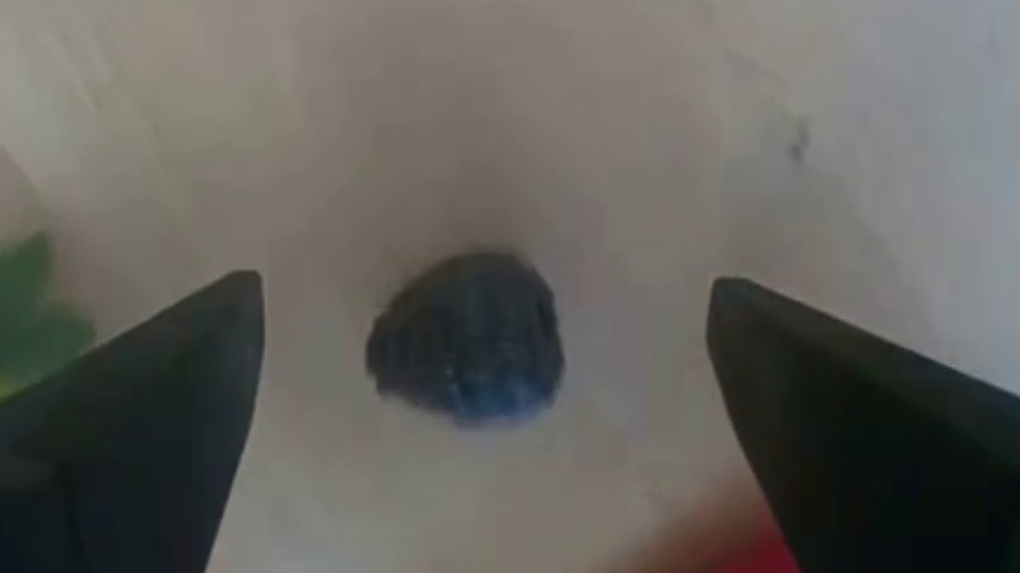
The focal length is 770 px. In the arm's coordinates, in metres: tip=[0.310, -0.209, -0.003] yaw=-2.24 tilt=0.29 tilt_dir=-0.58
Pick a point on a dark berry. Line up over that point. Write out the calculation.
Dark berry: pixel (467, 339)
Where the gripper would land: (489, 330)
Offset right in the picture ≈ -0.003 m
Offset up in the picture ≈ 0.001 m
Picture right, in the arm's axes = (cos(yaw), sin(yaw)) = (cos(-2.24), sin(-2.24)) = (-0.620, -0.784)
Picture up, in the arm's axes = (-sin(yaw), cos(yaw)) = (0.784, -0.620)
Move = offset right × picture right + offset up × picture up = -0.003 × (-0.620, -0.784) + 0.001 × (0.784, -0.620) = (0.003, 0.002) m
Target = tip + move = (0.310, -0.209) + (0.003, 0.002) = (0.313, -0.207) m
Length of the move = √(0.003² + 0.002²) = 0.004 m
Lined up before the move (within 0.02 m)? 0.004 < 0.02, so yes
